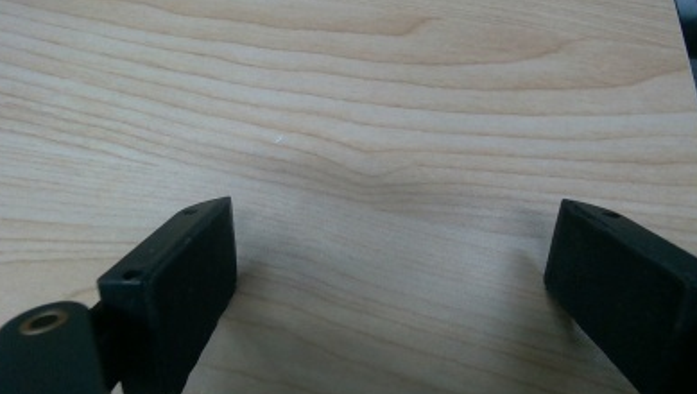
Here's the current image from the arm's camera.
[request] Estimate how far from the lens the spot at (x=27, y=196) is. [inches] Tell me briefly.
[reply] Around 4.6 in.
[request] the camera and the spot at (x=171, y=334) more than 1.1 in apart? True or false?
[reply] True.
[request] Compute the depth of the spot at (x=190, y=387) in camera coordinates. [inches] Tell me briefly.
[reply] I'd say 3.7 in.
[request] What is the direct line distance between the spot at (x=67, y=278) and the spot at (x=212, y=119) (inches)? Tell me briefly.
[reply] About 2.4 in.
